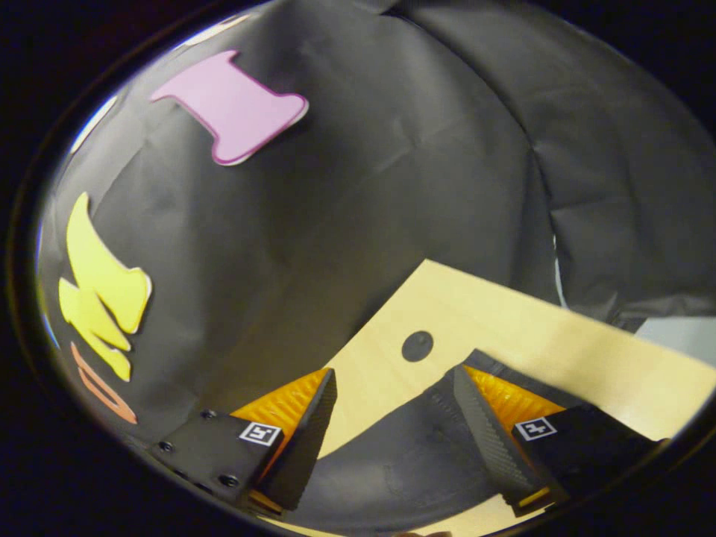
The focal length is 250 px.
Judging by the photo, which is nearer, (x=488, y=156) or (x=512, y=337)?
(x=512, y=337)

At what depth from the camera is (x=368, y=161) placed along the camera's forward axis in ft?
1.28

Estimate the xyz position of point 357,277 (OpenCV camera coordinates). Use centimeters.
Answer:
(-0.1, 2.1, 47.2)

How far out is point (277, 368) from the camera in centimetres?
49.4

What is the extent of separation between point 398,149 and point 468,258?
29.3 centimetres

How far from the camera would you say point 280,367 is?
494 millimetres

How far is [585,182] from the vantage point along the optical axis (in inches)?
14.69

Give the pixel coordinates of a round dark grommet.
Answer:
[417,346]

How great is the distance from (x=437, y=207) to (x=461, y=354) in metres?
0.33

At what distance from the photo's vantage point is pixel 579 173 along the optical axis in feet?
1.23

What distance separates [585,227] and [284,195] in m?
0.75

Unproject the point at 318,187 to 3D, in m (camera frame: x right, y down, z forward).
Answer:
(-0.070, -0.156, 0.389)

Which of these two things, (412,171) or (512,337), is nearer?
(512,337)

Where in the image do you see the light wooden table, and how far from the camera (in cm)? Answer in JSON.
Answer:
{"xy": [570, 350], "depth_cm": 14.0}

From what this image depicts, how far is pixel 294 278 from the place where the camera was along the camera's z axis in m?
0.44

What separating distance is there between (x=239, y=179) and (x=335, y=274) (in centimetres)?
26.7

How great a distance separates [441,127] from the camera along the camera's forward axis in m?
0.38

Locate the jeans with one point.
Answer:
[398, 470]

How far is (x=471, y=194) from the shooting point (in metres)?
0.44

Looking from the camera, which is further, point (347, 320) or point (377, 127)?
point (347, 320)
